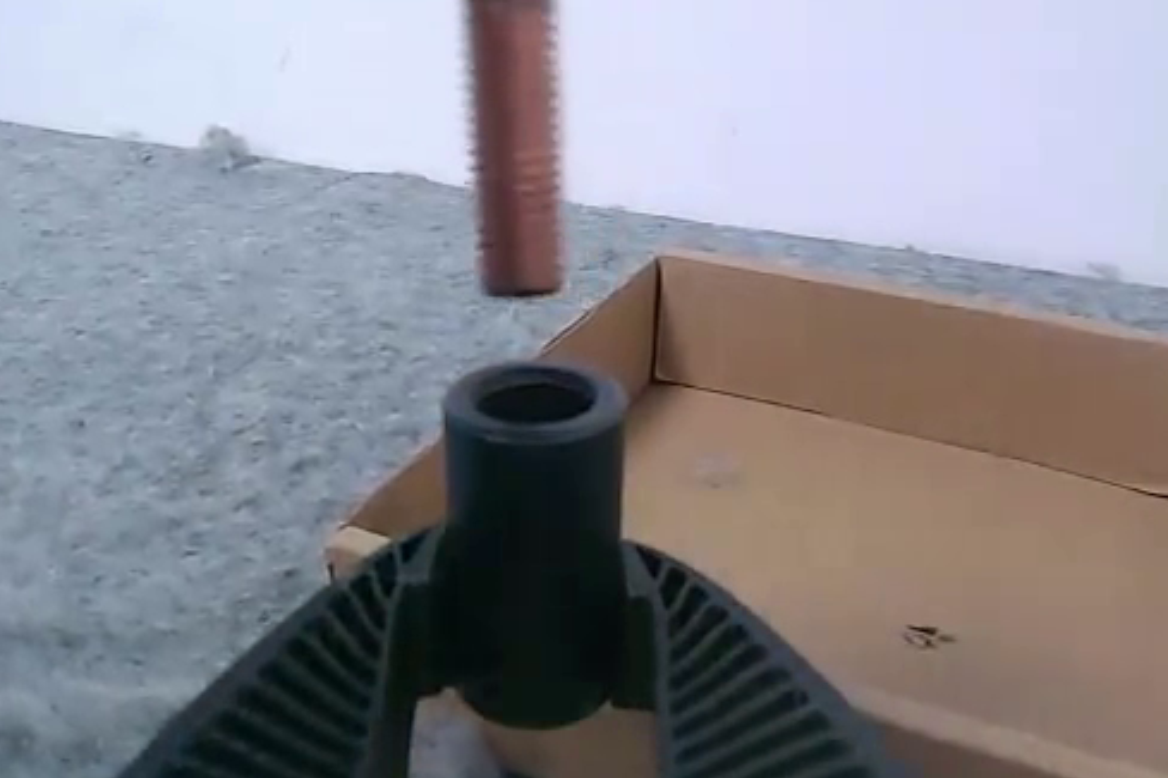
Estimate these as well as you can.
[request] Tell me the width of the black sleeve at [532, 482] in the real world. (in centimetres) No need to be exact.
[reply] 2 centimetres
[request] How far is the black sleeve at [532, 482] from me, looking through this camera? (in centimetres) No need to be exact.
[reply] The black sleeve at [532, 482] sits about 11 centimetres away.
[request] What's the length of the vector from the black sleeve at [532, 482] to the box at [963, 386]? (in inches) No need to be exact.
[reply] About 9 inches.
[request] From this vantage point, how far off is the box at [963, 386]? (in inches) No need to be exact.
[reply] About 12 inches.
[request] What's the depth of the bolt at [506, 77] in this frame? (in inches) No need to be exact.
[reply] Maybe 4 inches.
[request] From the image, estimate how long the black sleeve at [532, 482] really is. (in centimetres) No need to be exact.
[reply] It's about 4 centimetres long.
